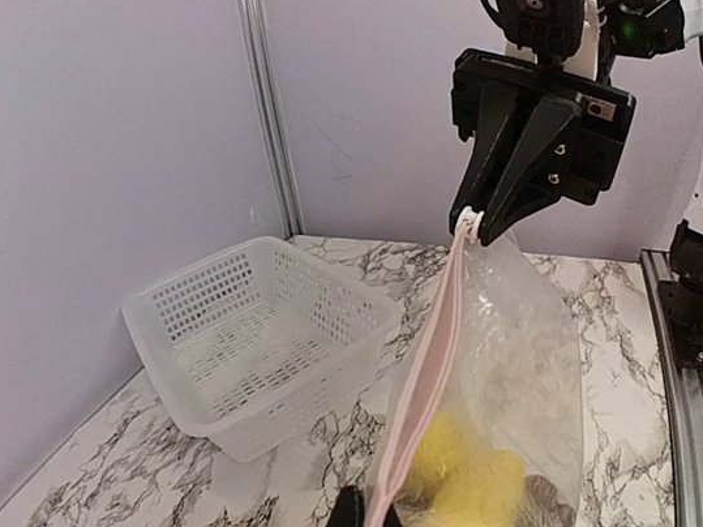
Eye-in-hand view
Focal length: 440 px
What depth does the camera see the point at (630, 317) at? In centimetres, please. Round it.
54 cm from the camera.
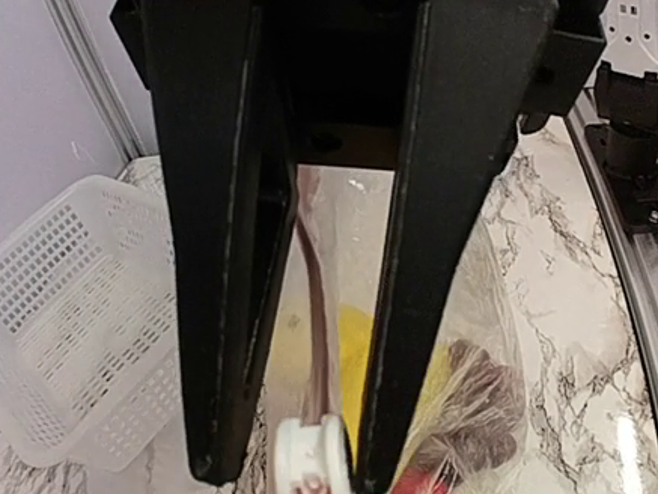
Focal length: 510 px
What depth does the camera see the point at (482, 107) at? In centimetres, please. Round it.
6 cm from the camera.
